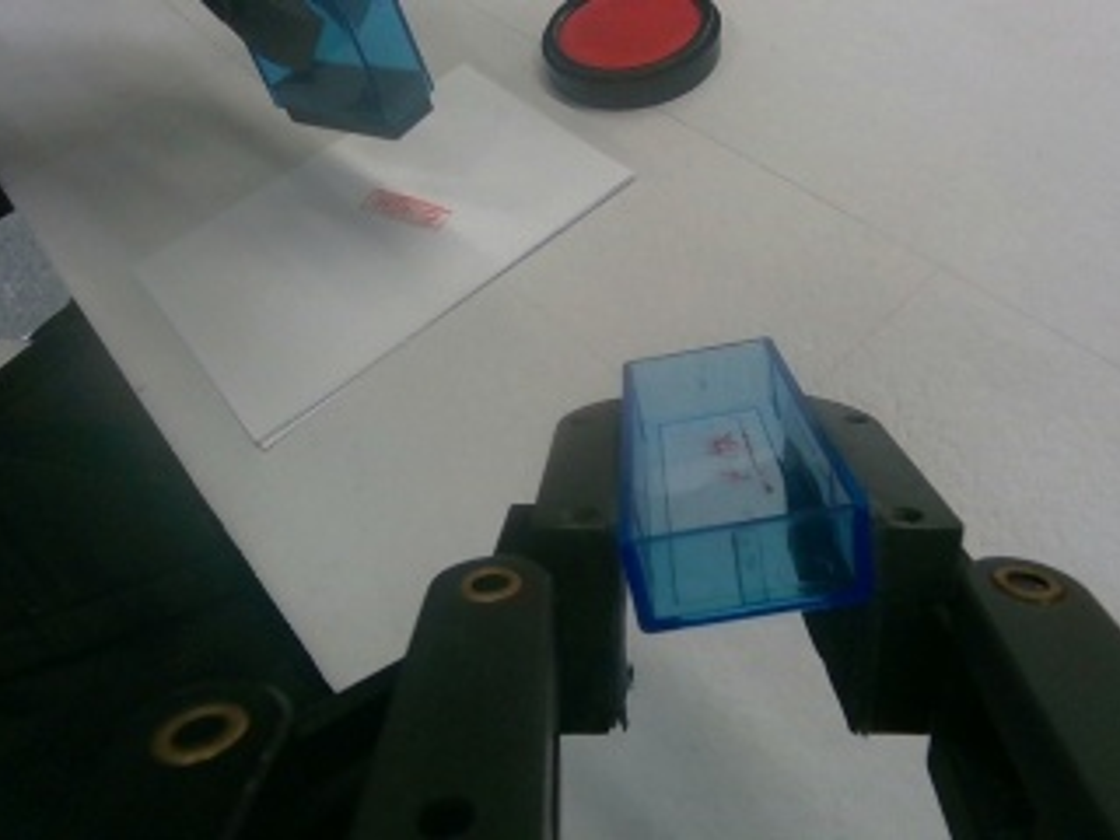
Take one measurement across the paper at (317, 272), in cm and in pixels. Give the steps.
True span ≈ 14.7 cm
Opposite edges: (199, 359), (535, 112)
Span in pixels = sqrt((535 - 199)^2 + (359 - 112)^2) = 417 px
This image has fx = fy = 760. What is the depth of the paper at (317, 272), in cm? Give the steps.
Distance = focal length * true span / span in pixels = 760 * 14.7 / 417 = 26.8 cm
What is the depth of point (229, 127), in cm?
30.8
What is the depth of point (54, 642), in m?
0.198
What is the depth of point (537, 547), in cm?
7.8
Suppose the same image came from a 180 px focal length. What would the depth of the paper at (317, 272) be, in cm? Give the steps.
Distance = focal length * true span / span in pixels = 180 * 14.7 / 417 = 6.3 cm
